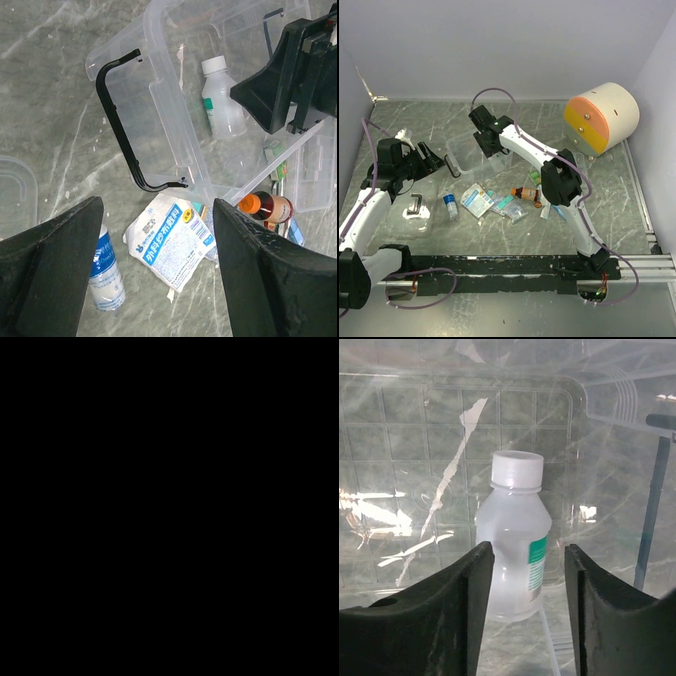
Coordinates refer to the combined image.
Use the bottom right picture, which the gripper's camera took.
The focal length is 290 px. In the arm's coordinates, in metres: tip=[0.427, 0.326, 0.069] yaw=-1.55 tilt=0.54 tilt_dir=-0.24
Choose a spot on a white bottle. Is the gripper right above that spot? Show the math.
White bottle: at (515, 521)
Where the gripper would land: (532, 539)
Offset right in the image ~ -0.009 m
Offset up in the image ~ 0.010 m
Image right, in the arm's axes = (cos(yaw), sin(yaw)) = (cos(-1.55), sin(-1.55)) = (0.021, -1.000)
Image up, in the arm's axes = (-sin(yaw), cos(yaw)) = (1.000, 0.021)
Move = offset right * image right + offset up * image up = -0.009 * (0.021, -1.000) + 0.010 * (1.000, 0.021) = (0.010, 0.009) m
Goal = tip + move = (0.427, 0.326) + (0.010, 0.009) = (0.437, 0.335) m
Length of the move = sqrt(0.010**2 + 0.009**2) = 0.013 m
Lined up (within 0.02 m)? 0.013 < 0.02, so yes
